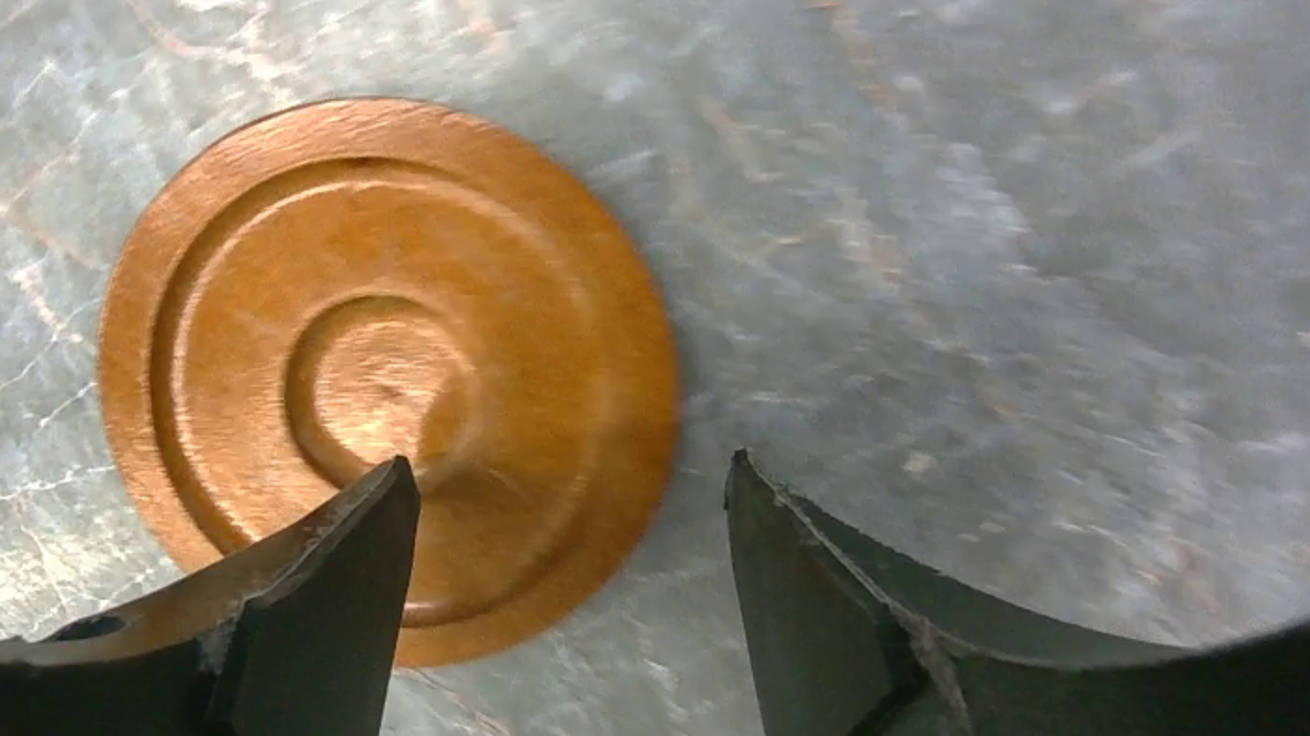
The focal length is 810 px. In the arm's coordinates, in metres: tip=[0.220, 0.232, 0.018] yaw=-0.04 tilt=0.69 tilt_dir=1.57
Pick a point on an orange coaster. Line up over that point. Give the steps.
Orange coaster: pixel (382, 299)
Going straight down, the gripper lands at: (571, 469)
Error right in the picture ≈ -0.035 m
Error up in the picture ≈ 0.032 m
Picture right, in the arm's axes = (cos(yaw), sin(yaw)) = (cos(-0.04), sin(-0.04)) = (0.999, -0.040)
Picture up, in the arm's axes = (-sin(yaw), cos(yaw)) = (0.040, 0.999)
Move = error right · picture right + error up · picture up = -0.035 · (0.999, -0.040) + 0.032 · (0.040, 0.999) = (-0.034, 0.033) m
New position = tip + move = (0.220, 0.232) + (-0.034, 0.033) = (0.186, 0.265) m
Length of the move = √((-0.034)² + 0.033²) = 0.047 m
Lined up before moving (within 0.02 m)? 0.047 ≥ 0.02, so no
